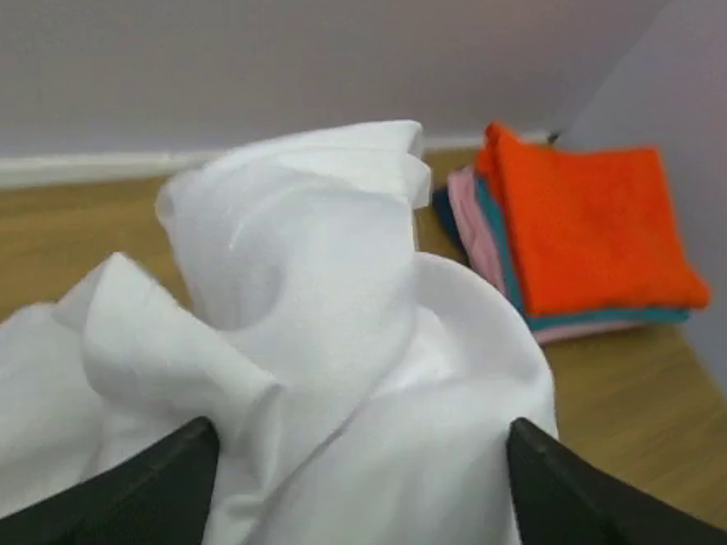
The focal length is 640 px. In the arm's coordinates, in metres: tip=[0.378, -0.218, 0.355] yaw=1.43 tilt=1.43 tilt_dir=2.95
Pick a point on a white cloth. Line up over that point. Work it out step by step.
White cloth: at (361, 372)
Going straight down, the gripper lands at: (358, 432)
Error right in the image ≈ -0.003 m
Error up in the image ≈ 0.009 m
Image right, in the arm's axes = (cos(yaw), sin(yaw)) = (cos(1.43), sin(1.43)) = (0.140, 0.990)
Image up, in the arm's axes = (-sin(yaw), cos(yaw)) = (-0.990, 0.140)
Move = error right * image right + error up * image up = -0.003 * (0.140, 0.990) + 0.009 * (-0.990, 0.140) = (-0.009, -0.002) m
Target = tip + move = (0.378, -0.218) + (-0.009, -0.002) = (0.369, -0.220) m
Length of the move = sqrt((-0.009)^2 + (-0.002)^2) = 0.009 m
Lined up already (within 0.02 m)? 0.009 < 0.02, so yes
